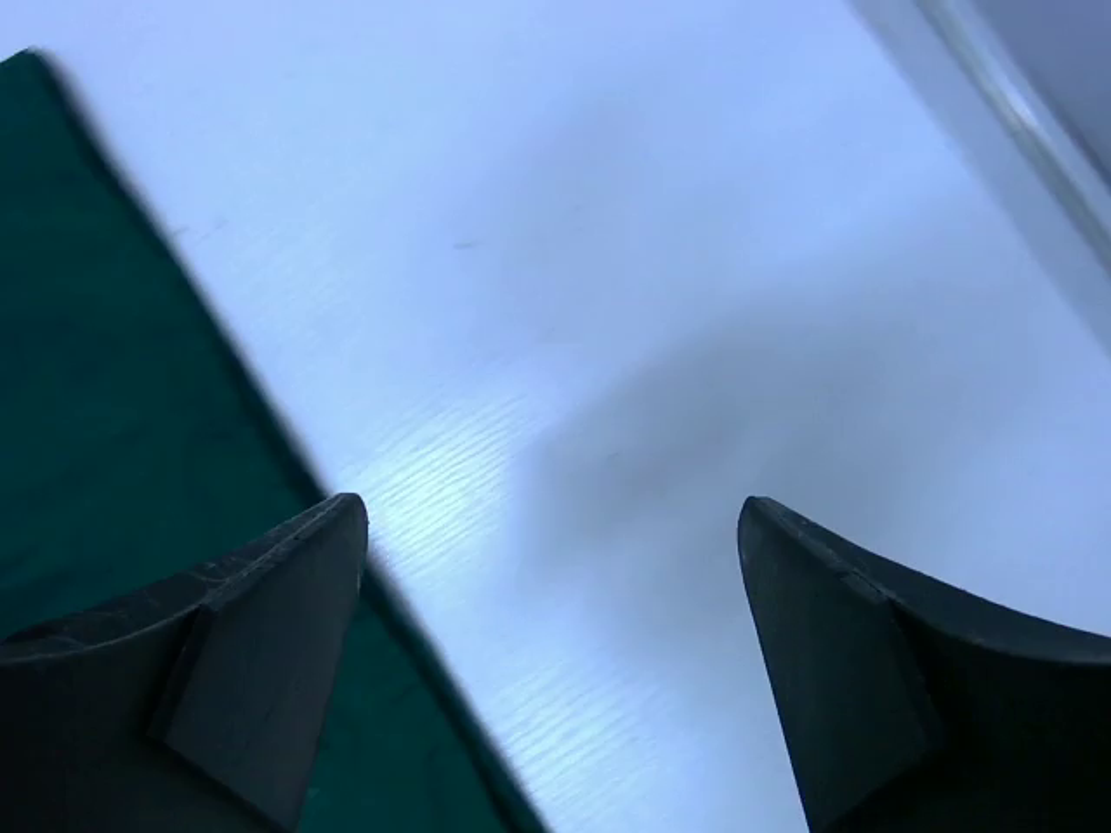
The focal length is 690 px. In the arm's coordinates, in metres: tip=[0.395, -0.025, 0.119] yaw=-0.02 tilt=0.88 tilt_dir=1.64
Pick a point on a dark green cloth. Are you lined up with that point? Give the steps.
Dark green cloth: pixel (148, 464)
Going straight down, the gripper lands at: (573, 465)
Gap right in the picture ≈ -0.171 m
Gap up in the picture ≈ -0.001 m
Picture right, in the arm's axes = (cos(yaw), sin(yaw)) = (cos(-0.02), sin(-0.02)) = (1.000, -0.020)
Picture up, in the arm's axes = (-sin(yaw), cos(yaw)) = (0.020, 1.000)
Move = gap right * picture right + gap up * picture up = -0.171 * (1.000, -0.020) + (-0.001) * (0.020, 1.000) = (-0.171, 0.002) m
Goal = tip + move = (0.395, -0.025) + (-0.171, 0.002) = (0.224, -0.023) m
Length of the move = sqrt((-0.171)^2 + 0.002^2) = 0.171 m
Lined up (within 0.02 m)? 0.171 >= 0.02, so no
